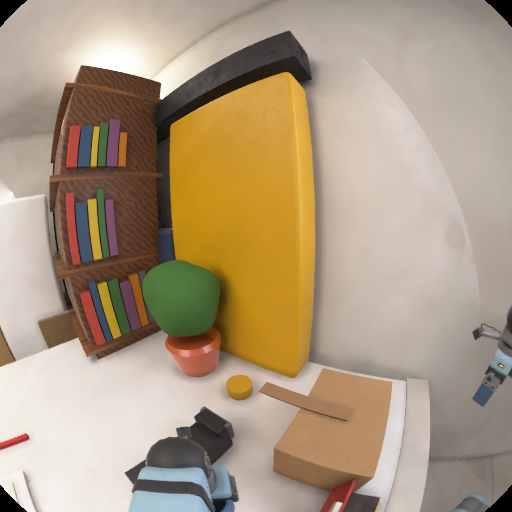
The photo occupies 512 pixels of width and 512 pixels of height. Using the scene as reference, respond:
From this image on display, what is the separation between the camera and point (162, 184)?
4.066 ft

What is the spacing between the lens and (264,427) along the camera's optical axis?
0.492 meters

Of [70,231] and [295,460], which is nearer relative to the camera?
[295,460]

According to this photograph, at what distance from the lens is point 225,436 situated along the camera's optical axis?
39.5cm

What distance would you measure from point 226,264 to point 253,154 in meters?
0.408

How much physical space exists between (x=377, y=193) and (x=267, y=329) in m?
0.622

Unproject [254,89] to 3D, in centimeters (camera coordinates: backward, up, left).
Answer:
(-55.5, 57.6, 0.5)

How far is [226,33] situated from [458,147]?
134.7cm

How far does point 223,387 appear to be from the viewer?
2.221 feet

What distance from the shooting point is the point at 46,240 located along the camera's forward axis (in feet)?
2.808

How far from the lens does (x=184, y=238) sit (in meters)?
0.893

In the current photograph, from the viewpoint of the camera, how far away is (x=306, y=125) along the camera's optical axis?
598mm

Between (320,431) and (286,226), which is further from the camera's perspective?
(286,226)

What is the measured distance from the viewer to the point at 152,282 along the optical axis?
0.618 metres

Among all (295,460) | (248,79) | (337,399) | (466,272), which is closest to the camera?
(295,460)

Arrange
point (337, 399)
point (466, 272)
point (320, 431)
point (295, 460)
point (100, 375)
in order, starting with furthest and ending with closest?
point (100, 375)
point (466, 272)
point (337, 399)
point (320, 431)
point (295, 460)

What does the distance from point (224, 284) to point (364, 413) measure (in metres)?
0.654

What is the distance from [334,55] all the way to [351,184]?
1.893ft

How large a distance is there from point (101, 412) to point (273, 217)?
945 mm

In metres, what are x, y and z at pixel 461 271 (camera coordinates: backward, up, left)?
(-0.458, -0.053, -0.705)

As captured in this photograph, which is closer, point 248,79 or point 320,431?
point 320,431

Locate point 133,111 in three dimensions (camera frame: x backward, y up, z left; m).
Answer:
(-0.768, 0.762, 0.646)

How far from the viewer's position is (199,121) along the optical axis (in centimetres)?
71.6
